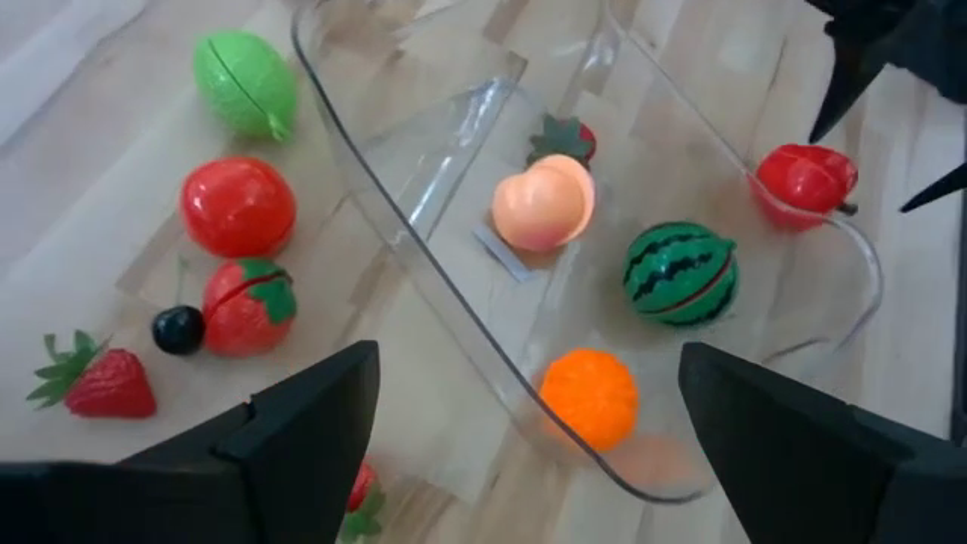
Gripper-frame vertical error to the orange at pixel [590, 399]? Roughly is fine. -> The gripper's vertical error to the orange at pixel [590, 399], expressed in its own frame, is 8 centimetres down.
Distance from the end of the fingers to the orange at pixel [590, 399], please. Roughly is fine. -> 14 centimetres in a straight line.
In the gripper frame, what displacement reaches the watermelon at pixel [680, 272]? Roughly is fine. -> It's 9 centimetres right, 3 centimetres down and 14 centimetres forward.
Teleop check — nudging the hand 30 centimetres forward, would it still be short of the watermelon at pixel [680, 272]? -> no
